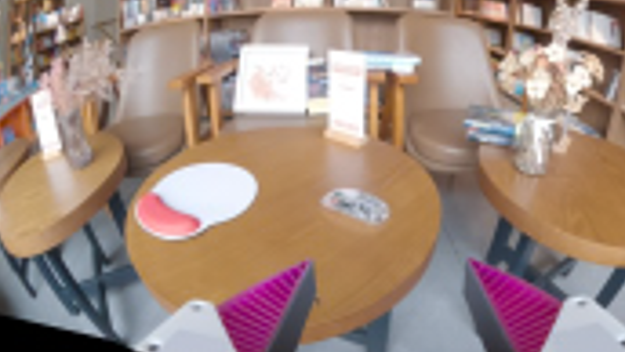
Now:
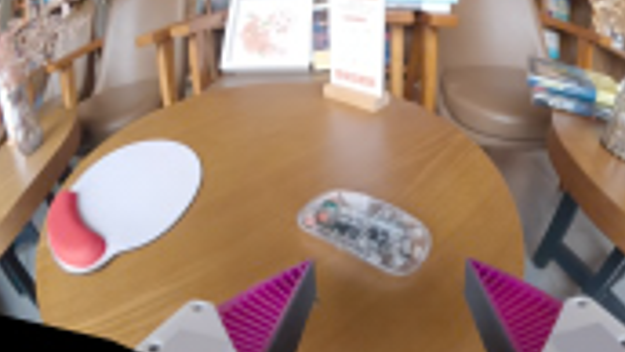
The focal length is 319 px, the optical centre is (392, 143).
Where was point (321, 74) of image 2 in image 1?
[315, 118]
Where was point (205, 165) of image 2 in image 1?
[258, 177]
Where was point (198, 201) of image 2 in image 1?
[260, 196]
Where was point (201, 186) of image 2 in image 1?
[260, 189]
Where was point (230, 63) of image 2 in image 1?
[241, 106]
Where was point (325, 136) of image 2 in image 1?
[329, 162]
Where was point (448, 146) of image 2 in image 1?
[404, 168]
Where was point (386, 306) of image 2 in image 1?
[368, 238]
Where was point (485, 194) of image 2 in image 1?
[422, 192]
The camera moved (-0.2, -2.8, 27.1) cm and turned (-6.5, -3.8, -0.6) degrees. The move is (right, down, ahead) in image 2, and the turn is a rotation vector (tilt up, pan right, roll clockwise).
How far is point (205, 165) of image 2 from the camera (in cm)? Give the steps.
Match in image 1: (258, 177)
Lens distortion: too large to triangulate
Depth: about 33.8 cm
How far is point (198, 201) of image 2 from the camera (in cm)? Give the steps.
Match in image 1: (260, 196)
Lens distortion: too large to triangulate
Depth: about 28.5 cm
